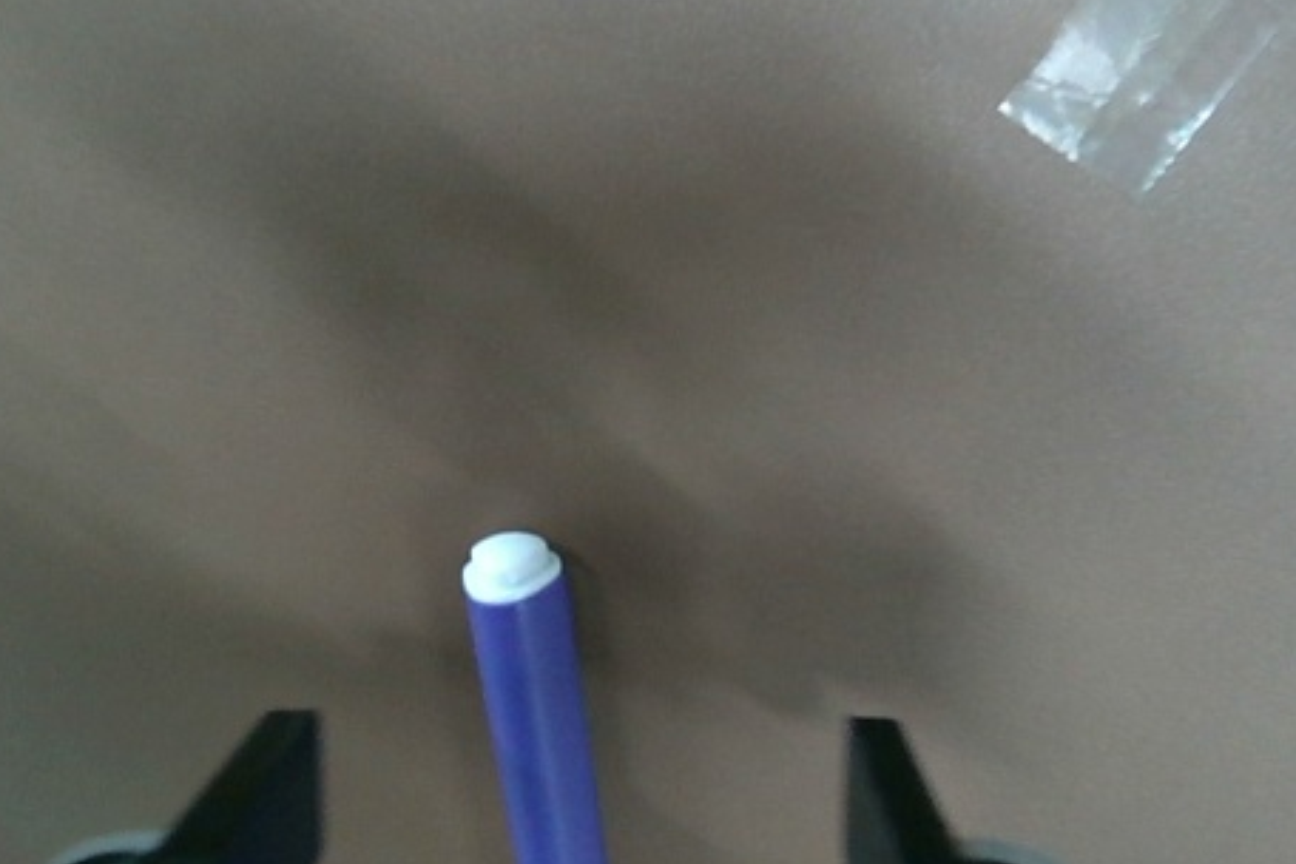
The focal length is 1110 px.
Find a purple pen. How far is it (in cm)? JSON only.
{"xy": [518, 601], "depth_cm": 15.4}
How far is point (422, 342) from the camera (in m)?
0.160
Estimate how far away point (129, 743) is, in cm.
18.8
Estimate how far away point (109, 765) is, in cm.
19.0
